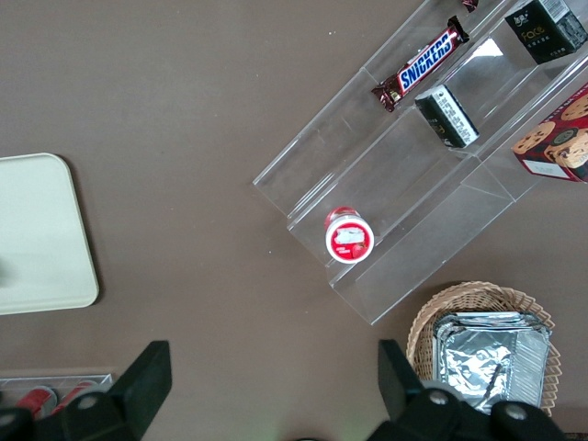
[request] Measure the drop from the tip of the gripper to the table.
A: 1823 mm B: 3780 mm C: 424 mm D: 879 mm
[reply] C
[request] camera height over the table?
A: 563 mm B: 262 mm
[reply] A
